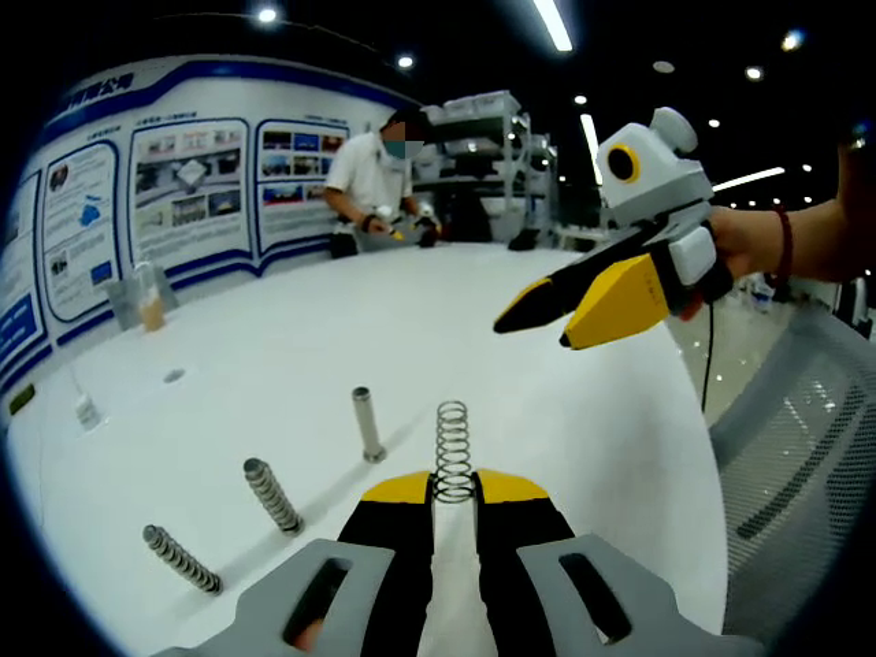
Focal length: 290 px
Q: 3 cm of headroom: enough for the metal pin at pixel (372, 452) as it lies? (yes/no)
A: no
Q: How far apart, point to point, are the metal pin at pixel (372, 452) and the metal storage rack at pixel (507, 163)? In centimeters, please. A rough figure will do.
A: 216 cm
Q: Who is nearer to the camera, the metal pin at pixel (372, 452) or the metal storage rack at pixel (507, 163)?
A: the metal pin
